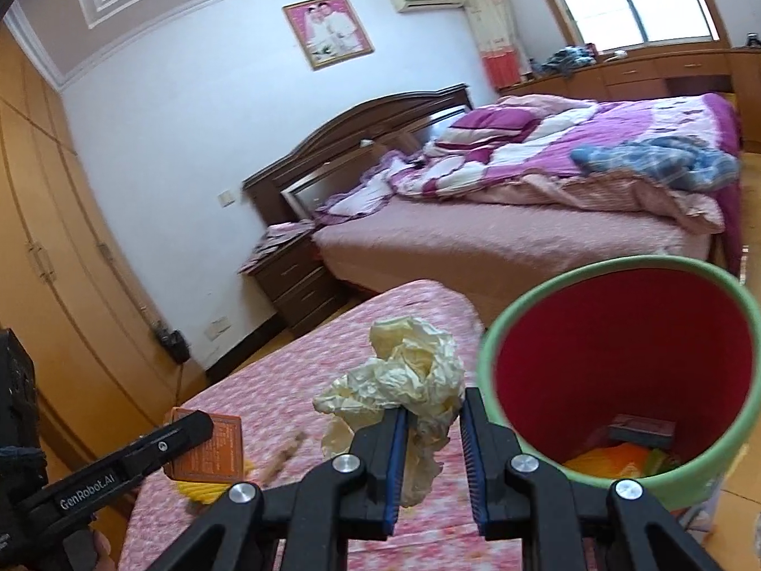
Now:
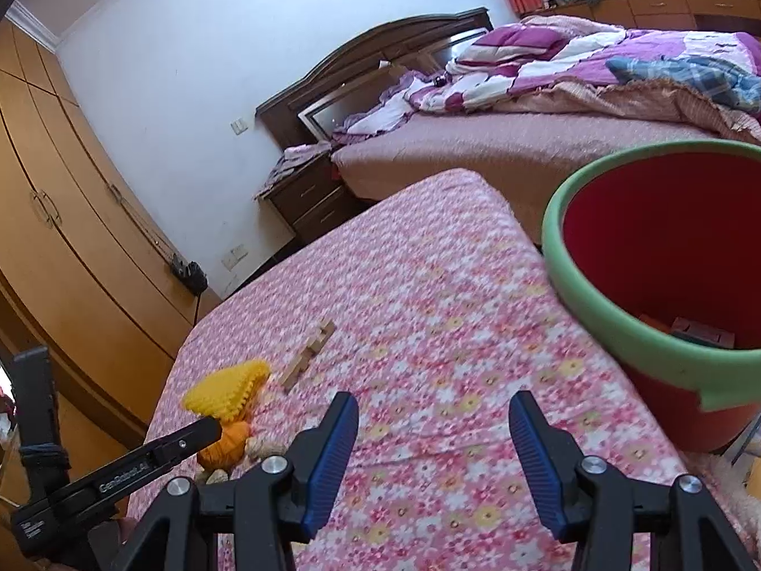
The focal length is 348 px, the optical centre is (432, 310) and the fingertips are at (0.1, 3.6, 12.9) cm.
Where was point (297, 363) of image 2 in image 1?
[274, 463]
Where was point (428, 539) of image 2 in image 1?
out of view
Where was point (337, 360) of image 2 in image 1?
[309, 465]
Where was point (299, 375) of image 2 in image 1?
[276, 474]
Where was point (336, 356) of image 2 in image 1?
[308, 461]
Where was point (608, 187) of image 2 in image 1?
[551, 308]
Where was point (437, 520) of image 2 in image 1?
out of view
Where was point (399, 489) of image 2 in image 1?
out of view
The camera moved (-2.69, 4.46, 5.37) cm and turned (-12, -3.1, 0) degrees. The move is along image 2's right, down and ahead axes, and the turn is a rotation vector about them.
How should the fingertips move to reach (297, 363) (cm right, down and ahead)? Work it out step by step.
Match in image 1: (274, 463)
Lens distortion: too large to triangulate
Depth by eye ≈ 28.9 cm
Right of the camera ≈ -11.9 cm
Down from the camera ≈ 4.7 cm
Offset = (right, down, depth) − fingertips = (-11.9, 4.7, 28.9) − (0.1, 3.6, 12.9) = (-12.0, 1.1, 16.0) cm
Between the fingers? no
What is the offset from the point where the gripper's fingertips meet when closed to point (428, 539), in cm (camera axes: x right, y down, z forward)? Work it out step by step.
Match in image 1: out of view, so can't triangulate
Depth by eye ≈ 14.5 cm
Right of the camera ≈ -0.2 cm
Down from the camera ≈ 11.3 cm
Offset = (right, down, depth) − fingertips = (-0.2, 11.3, 14.5) − (0.1, 3.6, 12.9) = (-0.3, 7.7, 1.6) cm
Between the fingers? no
